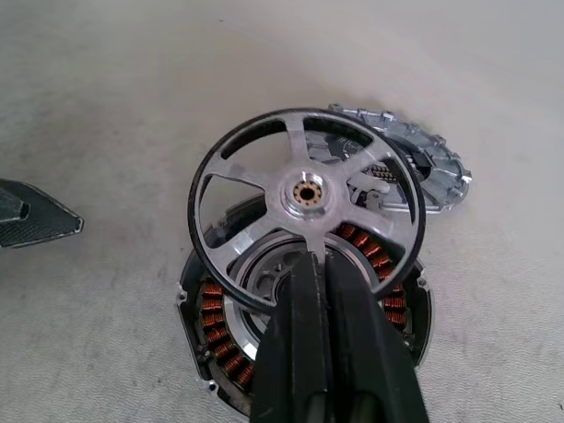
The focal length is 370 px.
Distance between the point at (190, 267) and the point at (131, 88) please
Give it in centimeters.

Straight line: 17.1 centimeters.

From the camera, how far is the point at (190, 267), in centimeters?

The depth is 13.7 centimeters.

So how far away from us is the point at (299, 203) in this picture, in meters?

Its depth is about 0.108 meters.

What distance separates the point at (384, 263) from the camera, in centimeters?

It's about 11.4 centimeters away.

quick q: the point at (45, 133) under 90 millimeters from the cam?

no

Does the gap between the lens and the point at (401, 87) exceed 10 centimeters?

yes

